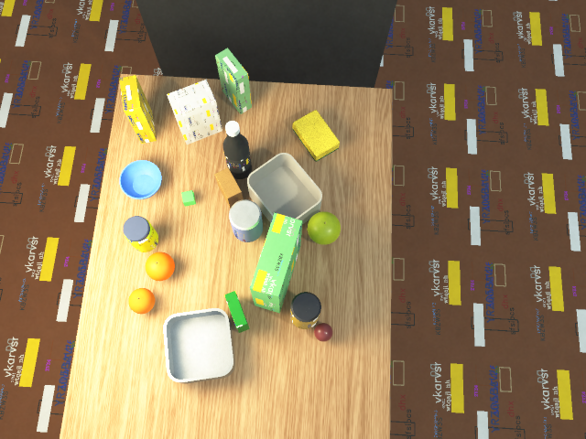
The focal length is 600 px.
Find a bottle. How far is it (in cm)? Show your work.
Pixel: (236, 152)
Endpoints: (224, 152), (248, 147)
Size in pixels = √((248 − 224)² + (152 − 147)²) = 25 px
Real size ≈ 5.5 cm
Depth = focal length × real size ÷ size in pixels = 600 × 5.5 ÷ 25 = 132.0 cm
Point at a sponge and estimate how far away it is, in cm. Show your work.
Pixel: (316, 135)
Endpoints: (303, 117), (329, 154)
Size in pixels = √((329 − 303)² + (154 − 117)²) = 45 px
Real size ≈ 11.6 cm
Depth = focal length × real size ÷ size in pixels = 600 × 11.6 ÷ 45 = 154.7 cm
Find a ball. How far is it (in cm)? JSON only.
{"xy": [323, 332], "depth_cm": 136.0}
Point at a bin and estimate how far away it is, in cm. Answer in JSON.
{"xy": [199, 346], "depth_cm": 138.7}
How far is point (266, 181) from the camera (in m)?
1.515
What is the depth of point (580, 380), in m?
2.046
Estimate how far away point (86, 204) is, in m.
2.226
